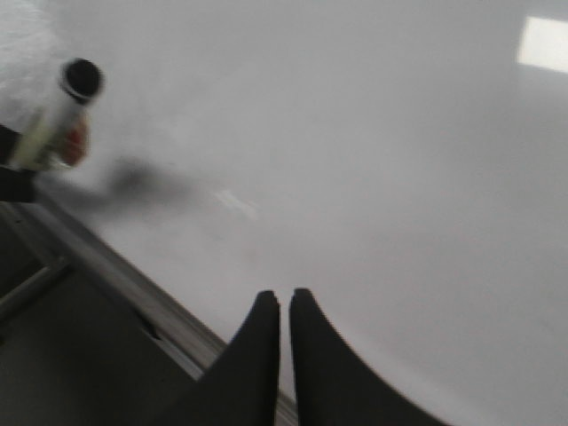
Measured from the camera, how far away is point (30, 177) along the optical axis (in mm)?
254

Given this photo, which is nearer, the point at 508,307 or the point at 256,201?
the point at 508,307

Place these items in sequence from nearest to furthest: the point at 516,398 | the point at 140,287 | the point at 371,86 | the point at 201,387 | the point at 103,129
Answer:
the point at 201,387 → the point at 516,398 → the point at 371,86 → the point at 140,287 → the point at 103,129

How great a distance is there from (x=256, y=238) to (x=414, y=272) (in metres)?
0.089

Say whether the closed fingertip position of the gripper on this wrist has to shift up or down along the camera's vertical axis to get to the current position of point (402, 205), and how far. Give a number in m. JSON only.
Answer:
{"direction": "up", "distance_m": 0.031}

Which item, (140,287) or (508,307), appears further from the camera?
(140,287)

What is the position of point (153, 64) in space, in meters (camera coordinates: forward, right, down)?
(0.293, -0.089, -0.093)

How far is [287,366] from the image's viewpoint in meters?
0.099

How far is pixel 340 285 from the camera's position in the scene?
219 millimetres

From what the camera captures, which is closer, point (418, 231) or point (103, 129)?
point (418, 231)

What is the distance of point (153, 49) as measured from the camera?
0.294 meters

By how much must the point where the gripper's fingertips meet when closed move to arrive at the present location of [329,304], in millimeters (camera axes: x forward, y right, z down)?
(99, 20, 18)

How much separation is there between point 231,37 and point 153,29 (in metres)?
0.066

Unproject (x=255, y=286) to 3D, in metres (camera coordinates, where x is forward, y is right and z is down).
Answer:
(0.242, -0.018, 0.046)

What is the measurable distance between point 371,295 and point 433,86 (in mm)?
103

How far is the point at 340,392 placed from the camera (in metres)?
0.068

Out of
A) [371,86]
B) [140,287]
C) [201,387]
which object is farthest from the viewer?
[140,287]

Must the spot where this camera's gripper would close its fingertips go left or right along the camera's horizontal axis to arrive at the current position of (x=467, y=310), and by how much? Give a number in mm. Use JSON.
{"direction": "right", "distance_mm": 76}

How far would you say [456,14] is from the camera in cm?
20.3

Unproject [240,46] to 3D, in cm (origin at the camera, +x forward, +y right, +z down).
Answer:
(26.1, -2.8, -9.4)

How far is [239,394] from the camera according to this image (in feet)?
0.223

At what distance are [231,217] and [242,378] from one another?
18.3 centimetres

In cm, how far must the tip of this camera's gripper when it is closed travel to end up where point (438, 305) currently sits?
10.2

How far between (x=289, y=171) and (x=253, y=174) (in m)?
0.023

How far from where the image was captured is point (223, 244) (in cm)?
25.5

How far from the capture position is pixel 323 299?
0.715 ft

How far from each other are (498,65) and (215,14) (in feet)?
0.554
